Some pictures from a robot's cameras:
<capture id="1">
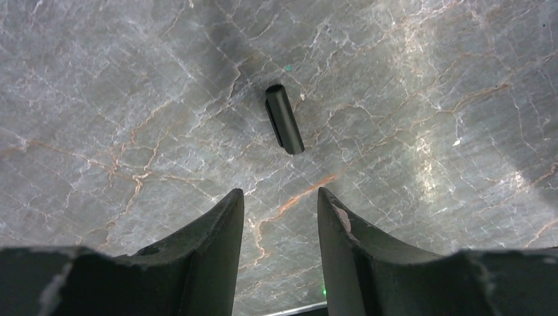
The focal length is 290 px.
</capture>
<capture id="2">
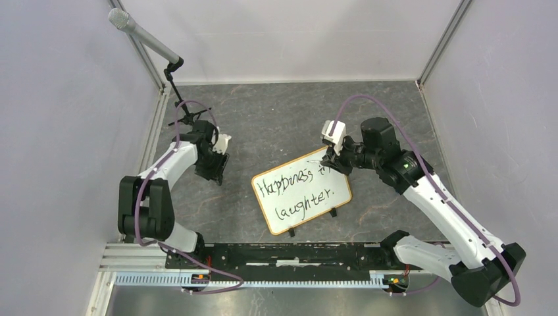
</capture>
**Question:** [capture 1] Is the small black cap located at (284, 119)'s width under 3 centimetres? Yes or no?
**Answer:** Yes.

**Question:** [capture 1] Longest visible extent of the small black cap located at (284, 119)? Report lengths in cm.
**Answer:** Approximately 4.2 centimetres.

